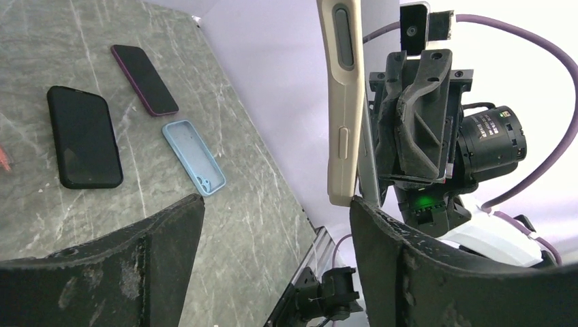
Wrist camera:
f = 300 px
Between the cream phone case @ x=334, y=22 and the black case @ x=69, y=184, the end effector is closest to the cream phone case.
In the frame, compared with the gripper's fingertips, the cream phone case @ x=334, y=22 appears higher.
